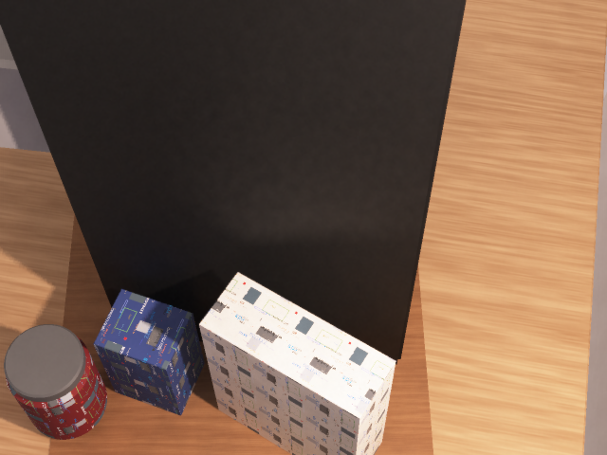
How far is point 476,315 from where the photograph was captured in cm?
112.5

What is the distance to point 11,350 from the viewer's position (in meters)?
0.981

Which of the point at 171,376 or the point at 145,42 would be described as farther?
the point at 171,376

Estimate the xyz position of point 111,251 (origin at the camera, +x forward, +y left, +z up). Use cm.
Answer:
(95.5, 17.5, -2.2)

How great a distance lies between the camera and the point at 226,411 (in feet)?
3.483

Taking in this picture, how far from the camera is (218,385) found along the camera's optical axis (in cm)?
100.1

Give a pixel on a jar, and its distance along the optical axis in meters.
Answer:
(55,381), 0.965 meters

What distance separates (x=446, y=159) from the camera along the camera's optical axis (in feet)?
4.014

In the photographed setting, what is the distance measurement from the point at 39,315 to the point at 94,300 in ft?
0.198

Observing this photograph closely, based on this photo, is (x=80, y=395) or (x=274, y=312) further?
(x=80, y=395)

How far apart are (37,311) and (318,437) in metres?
0.364

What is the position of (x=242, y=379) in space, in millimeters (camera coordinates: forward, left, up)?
(944, 55, -137)

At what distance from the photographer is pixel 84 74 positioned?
2.377 ft

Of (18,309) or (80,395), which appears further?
(18,309)

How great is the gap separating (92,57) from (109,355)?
1.209ft

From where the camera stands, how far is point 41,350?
0.980m

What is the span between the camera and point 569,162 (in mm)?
1220

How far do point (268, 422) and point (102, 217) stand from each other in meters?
0.261
